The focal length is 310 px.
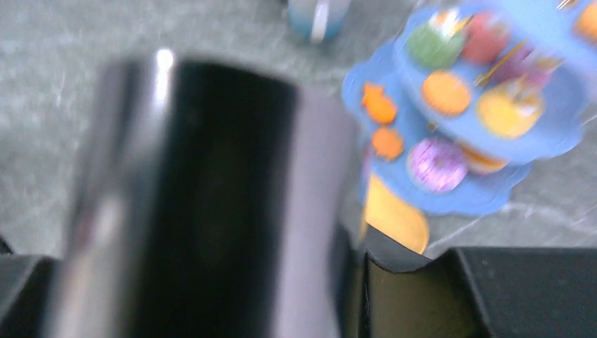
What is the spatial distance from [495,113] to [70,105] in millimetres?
465

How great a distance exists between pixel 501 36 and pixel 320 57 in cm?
22.0

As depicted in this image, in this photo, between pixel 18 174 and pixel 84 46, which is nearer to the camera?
pixel 18 174

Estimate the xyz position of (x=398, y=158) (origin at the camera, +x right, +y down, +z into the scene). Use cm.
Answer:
(11.9, -1.1, 38.5)

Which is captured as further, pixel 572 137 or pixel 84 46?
pixel 84 46

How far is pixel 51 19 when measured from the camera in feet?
1.302

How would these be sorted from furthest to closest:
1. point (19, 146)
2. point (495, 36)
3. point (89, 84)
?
point (89, 84)
point (19, 146)
point (495, 36)

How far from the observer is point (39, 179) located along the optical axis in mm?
325

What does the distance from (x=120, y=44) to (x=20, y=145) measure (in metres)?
0.167

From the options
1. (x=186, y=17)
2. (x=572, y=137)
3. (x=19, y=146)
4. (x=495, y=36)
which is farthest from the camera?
(x=186, y=17)

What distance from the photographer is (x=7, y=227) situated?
304 millimetres

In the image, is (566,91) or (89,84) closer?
(566,91)

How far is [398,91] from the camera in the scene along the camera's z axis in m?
0.428

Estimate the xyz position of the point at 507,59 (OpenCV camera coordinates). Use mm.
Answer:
(206, -110, 307)

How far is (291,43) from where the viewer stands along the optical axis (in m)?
0.438

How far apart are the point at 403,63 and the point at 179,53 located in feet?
0.942

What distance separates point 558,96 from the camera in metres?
0.316

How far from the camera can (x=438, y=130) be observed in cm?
40.9

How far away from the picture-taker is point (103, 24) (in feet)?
1.330

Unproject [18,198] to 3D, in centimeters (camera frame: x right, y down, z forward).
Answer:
(-29.8, 3.2, 31.5)

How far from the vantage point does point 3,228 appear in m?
0.303

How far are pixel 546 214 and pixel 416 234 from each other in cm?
19.0

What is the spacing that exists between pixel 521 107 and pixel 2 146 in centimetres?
53.2
